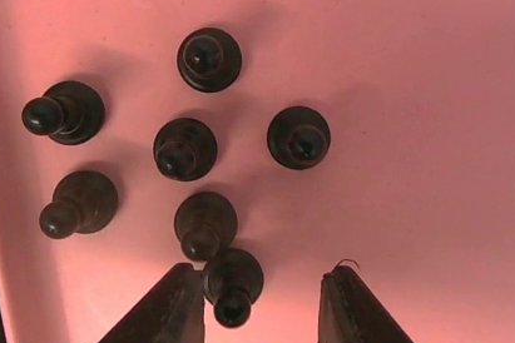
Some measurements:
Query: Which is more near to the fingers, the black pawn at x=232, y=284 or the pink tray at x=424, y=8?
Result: The black pawn
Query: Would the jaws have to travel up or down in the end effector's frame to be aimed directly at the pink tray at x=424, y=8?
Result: Up
